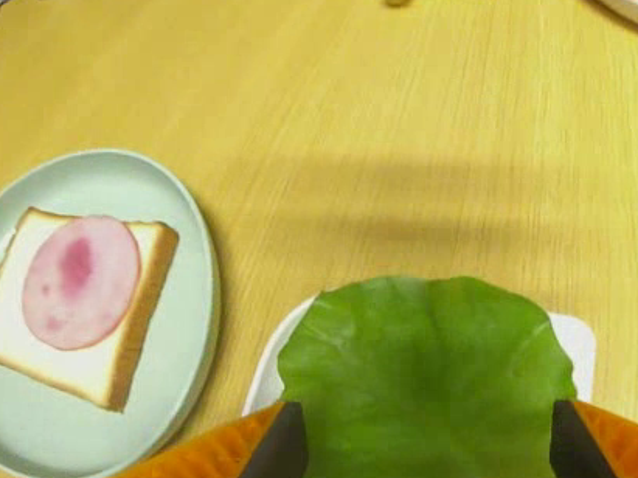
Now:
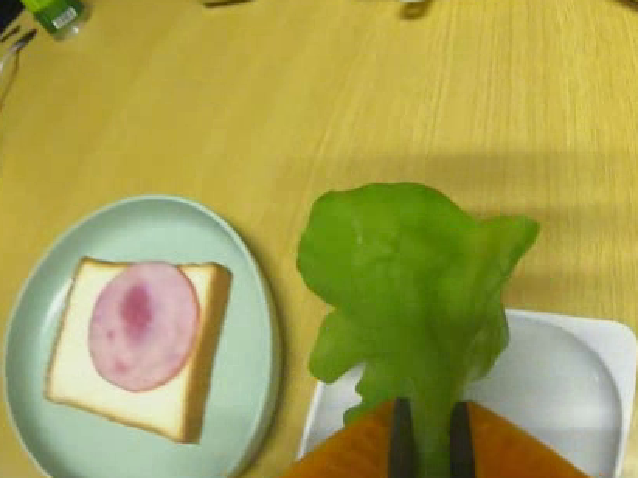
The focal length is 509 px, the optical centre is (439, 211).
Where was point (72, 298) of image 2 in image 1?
[12, 249]
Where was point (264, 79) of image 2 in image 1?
[239, 52]
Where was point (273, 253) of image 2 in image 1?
[225, 221]
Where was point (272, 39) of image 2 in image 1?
[252, 14]
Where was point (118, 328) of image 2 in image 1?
[55, 283]
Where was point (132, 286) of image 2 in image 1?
[75, 240]
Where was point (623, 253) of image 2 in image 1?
[581, 250]
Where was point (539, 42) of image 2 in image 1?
[517, 43]
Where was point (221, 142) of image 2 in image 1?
[186, 107]
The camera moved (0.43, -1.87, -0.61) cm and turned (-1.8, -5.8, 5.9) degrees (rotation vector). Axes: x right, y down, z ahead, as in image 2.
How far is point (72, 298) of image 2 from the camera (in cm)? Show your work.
Match in image 1: (12, 249)
Lens distortion: too large to triangulate
Depth ≈ 25.6 cm
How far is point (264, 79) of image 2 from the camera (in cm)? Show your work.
Match in image 1: (239, 52)
Lens distortion: too large to triangulate
Depth ≈ 36.4 cm
